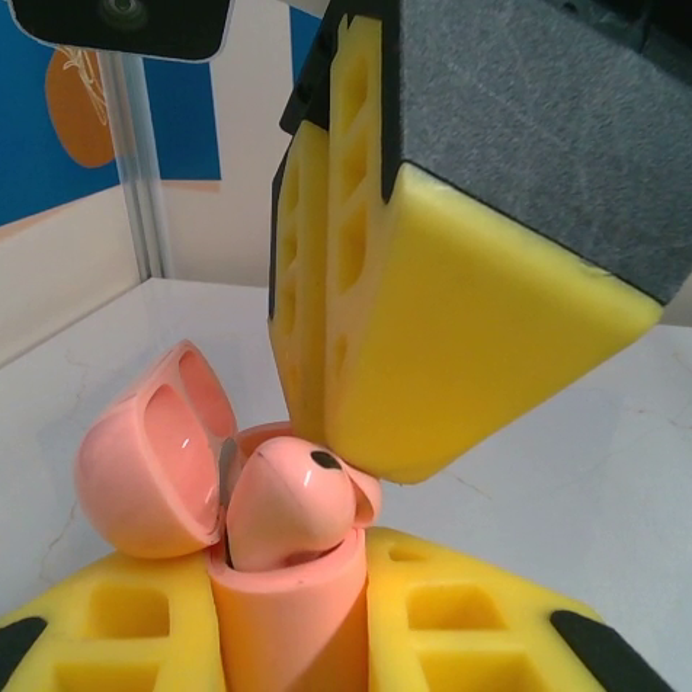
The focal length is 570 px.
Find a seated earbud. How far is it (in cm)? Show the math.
Position in the image: (294, 502)
Opposite edges: (228, 504), (355, 504)
Size in pixels = 355 − 228 = 127 px
Physical size ≈ 1.7 cm
Depth = focal length × physical size ÷ size in pixels = 570 × 1.7 ÷ 127 = 7.6 cm
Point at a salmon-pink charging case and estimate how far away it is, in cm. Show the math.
Position in the image: (146, 473)
Opposite edges: (113, 404), (219, 516)
Size in pixels = √((219 − 113)² + (516 − 404)²) = 154 px
Physical size ≈ 2.1 cm
Depth = focal length × physical size ÷ size in pixels = 570 × 2.1 ÷ 154 = 7.8 cm
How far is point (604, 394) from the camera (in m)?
0.480
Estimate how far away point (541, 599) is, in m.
0.070
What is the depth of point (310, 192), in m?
0.102
